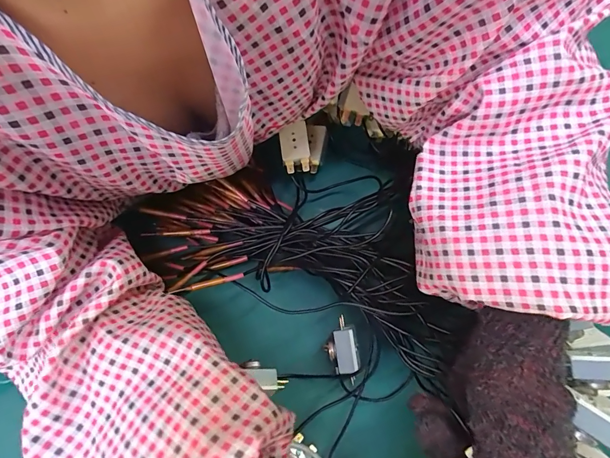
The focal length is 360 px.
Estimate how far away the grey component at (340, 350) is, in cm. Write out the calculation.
Edge pixels: (339, 317), (354, 385)
Physical size ≈ 6.2 cm
Size in pixels = sqrt((354 - 339)^2 + (385 - 317)^2) = 70 px
Distance from the camera = focal length * physical size / size in pixels = 360 * 6.2 / 70 = 31.9 cm
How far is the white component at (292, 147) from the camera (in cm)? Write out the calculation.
Edge pixels: (297, 121), (304, 172)
Physical size ≈ 5.0 cm
Size in pixels = sqrt((304 - 297)^2 + (172 - 121)^2) = 51 px
Distance from the camera = focal length * physical size / size in pixels = 360 * 5.0 / 51 = 35.3 cm
